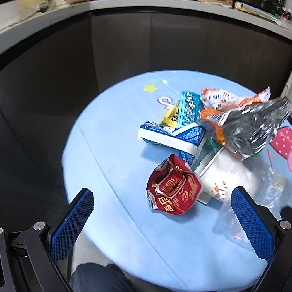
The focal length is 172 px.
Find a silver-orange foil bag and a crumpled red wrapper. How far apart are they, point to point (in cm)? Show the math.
Silver-orange foil bag: pixel (248, 125), depth ~ 18.1 cm
Crumpled red wrapper: pixel (172, 190), depth ~ 23.6 cm
Gap across the image ~ 12.2 cm
Depth gap = 23.6 - 18.1 = 5.5 cm
Distance = sqrt(gap across the image**2 + depth gap**2) = sqrt(12.2**2 + 5.5**2) = 13.4 cm
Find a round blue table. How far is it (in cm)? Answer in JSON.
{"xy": [112, 178], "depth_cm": 26.2}
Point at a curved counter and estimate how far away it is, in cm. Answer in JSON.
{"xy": [140, 2], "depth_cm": 61.5}
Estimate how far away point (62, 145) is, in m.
0.599
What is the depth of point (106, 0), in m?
0.588
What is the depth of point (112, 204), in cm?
23.4
